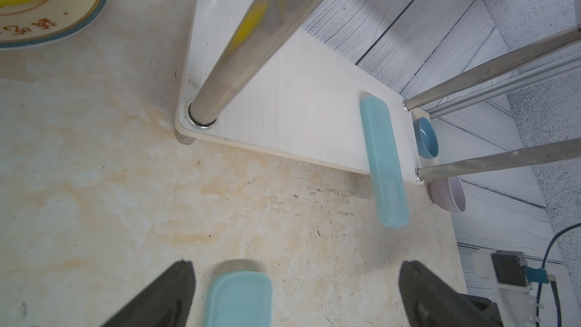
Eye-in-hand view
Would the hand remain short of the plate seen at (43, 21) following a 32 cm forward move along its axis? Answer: no
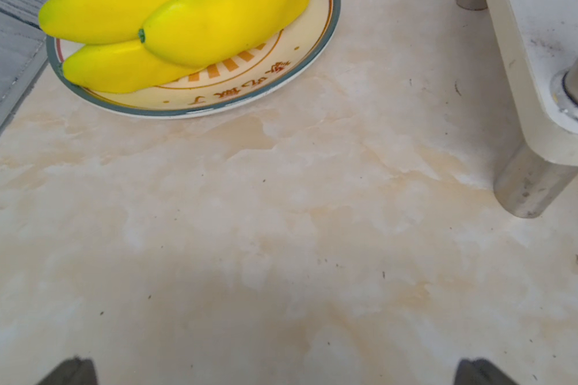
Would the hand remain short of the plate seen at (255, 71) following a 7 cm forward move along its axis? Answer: yes
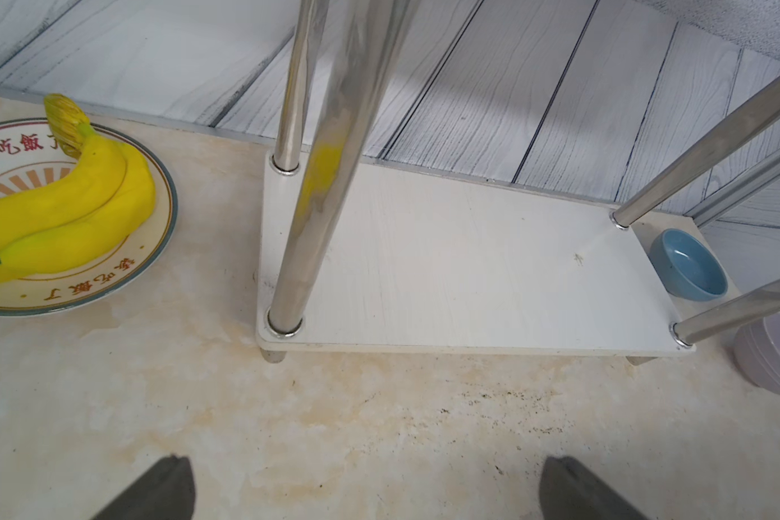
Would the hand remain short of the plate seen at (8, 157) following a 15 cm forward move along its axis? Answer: yes
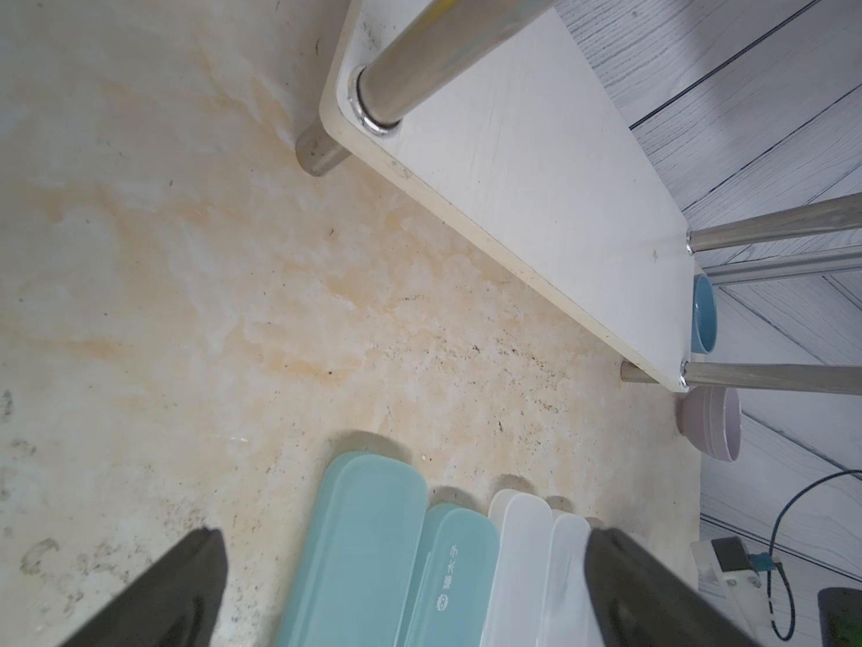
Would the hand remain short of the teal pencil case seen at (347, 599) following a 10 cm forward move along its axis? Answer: no
